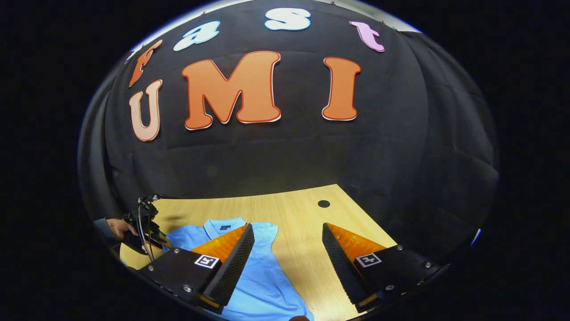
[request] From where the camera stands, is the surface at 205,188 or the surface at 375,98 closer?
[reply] The surface at 375,98
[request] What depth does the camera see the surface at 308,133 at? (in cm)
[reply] 52.6 cm
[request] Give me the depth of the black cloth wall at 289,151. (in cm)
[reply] 55.3 cm
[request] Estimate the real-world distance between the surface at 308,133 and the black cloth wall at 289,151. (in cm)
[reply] 10.5 cm
